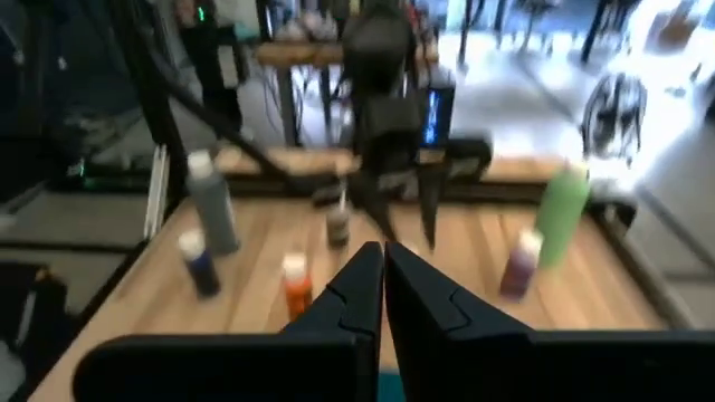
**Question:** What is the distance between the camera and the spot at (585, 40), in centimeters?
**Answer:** roughly 410.5 cm

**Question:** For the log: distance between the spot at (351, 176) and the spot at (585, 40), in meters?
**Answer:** roughly 4.920 m

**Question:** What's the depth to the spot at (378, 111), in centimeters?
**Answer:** roughly 31.1 cm

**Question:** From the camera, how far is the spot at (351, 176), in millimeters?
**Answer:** roughly 351 mm

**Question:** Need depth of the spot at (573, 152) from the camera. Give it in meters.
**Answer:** roughly 2.421 m

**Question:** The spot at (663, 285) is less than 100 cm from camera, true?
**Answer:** yep

